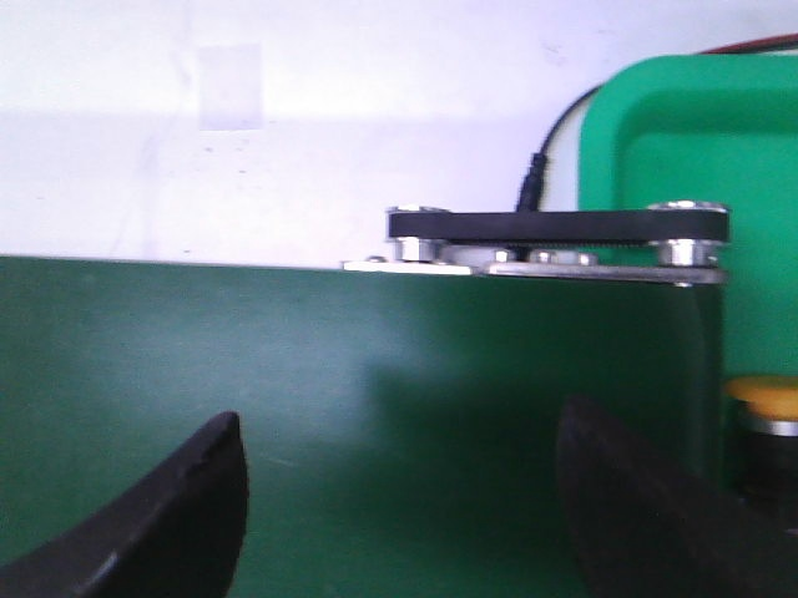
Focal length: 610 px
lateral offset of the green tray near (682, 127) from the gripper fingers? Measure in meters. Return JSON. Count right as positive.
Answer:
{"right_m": 0.118}
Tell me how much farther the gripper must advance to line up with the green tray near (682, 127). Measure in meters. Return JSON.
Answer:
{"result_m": 0.174}
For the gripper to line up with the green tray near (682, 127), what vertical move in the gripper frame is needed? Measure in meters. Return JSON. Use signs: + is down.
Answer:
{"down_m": -0.041}
